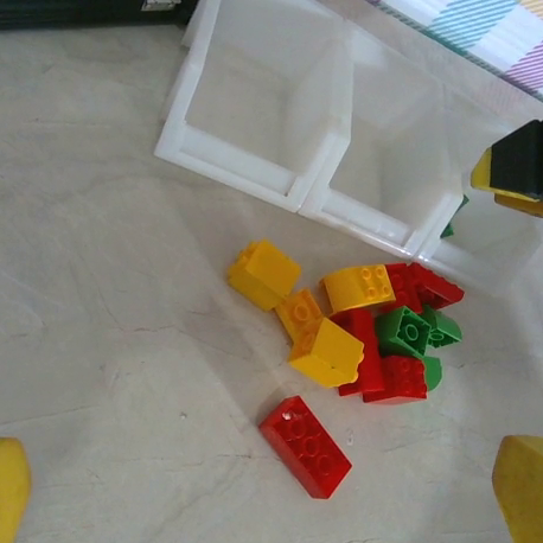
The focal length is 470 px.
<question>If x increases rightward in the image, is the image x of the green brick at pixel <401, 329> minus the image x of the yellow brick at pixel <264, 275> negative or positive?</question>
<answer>positive</answer>
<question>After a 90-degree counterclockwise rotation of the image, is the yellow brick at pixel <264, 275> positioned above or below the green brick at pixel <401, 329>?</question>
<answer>below</answer>
